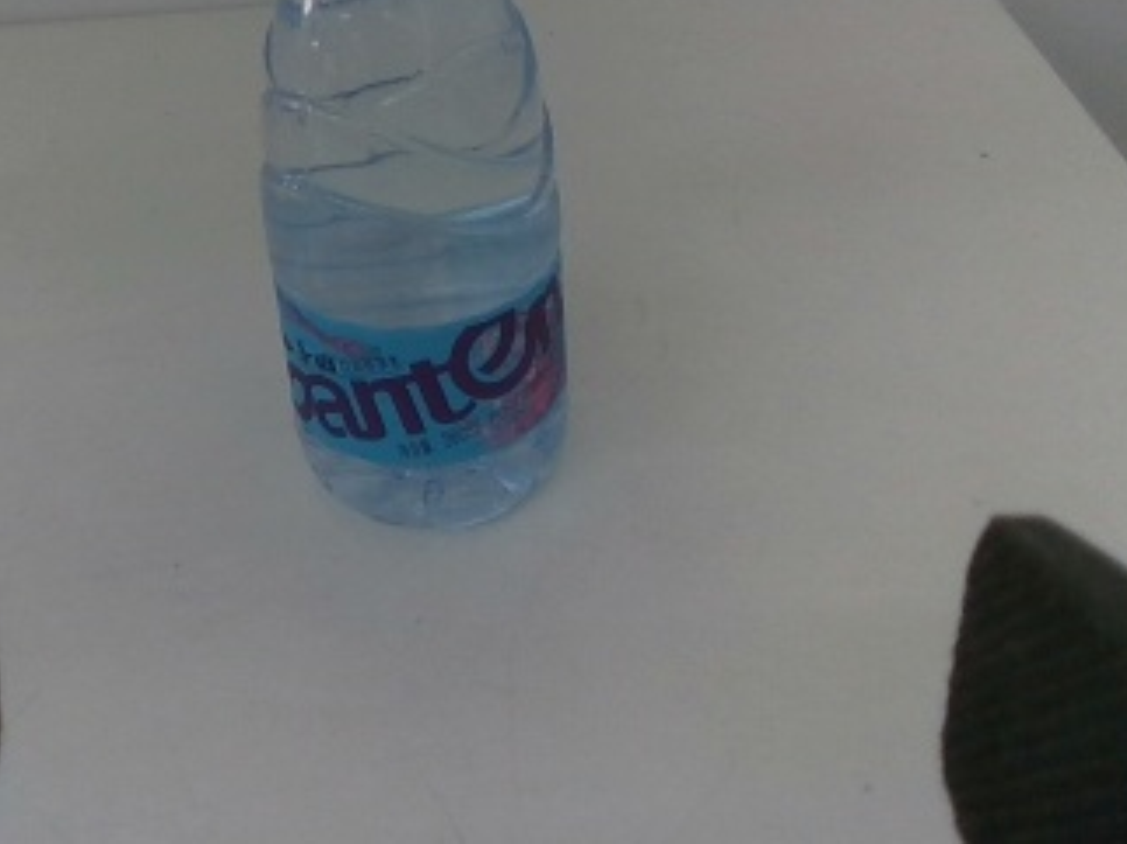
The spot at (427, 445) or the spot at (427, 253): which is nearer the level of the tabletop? the spot at (427, 445)
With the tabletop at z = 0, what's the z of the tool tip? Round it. 0.16 m
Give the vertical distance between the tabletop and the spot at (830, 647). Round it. 0.00 m
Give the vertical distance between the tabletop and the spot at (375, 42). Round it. 0.12 m
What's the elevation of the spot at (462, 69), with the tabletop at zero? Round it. 0.11 m
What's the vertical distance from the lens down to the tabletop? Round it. 0.25 m
